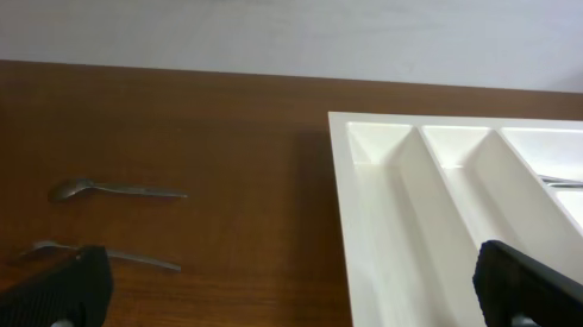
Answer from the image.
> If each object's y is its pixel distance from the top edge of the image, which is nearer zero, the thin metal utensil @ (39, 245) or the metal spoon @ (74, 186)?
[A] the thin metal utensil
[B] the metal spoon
B
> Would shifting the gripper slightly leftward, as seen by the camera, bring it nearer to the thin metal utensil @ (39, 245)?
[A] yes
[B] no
A
